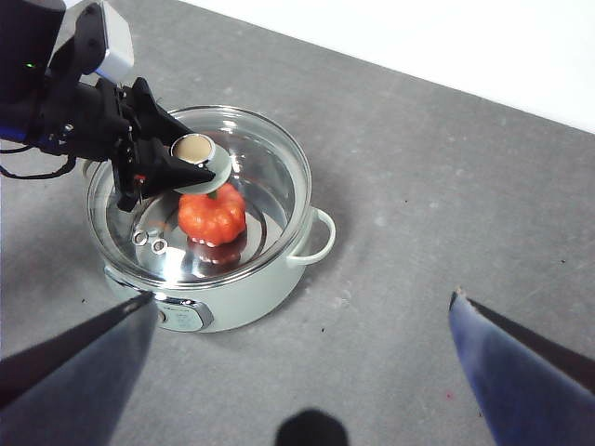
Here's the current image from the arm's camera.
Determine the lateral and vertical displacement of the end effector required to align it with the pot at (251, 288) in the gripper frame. Go 5.4 centimeters left and 14.5 centimeters down.
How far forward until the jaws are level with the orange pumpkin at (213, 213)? The orange pumpkin at (213, 213): 33.0 centimeters.
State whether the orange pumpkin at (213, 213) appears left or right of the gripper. Easy: left.
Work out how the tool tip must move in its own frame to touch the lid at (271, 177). Move 4.2 centimeters left, 6.7 centimeters down and 40.3 centimeters forward.
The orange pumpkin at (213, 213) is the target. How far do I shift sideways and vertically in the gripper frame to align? Go 10.3 centimeters left and 9.0 centimeters down.
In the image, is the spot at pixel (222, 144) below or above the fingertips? In the image, the spot at pixel (222, 144) is above the fingertips.
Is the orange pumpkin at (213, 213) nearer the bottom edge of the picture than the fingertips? No.
